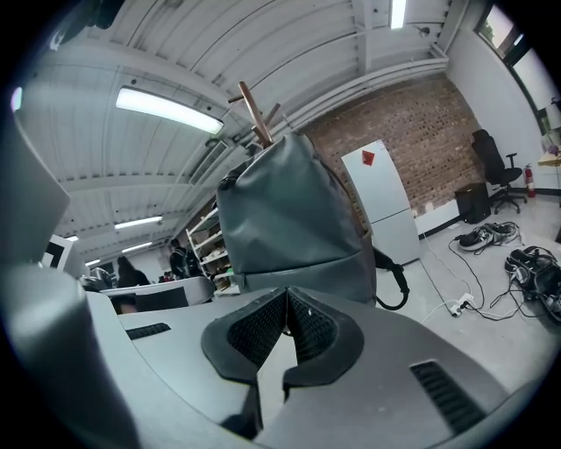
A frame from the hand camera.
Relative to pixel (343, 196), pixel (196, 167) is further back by 6.7ft.
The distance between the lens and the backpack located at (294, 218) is 0.7ft.
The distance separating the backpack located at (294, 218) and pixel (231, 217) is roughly 0.4ft.
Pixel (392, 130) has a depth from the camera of 4.6ft.
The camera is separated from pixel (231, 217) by 0.9ft.
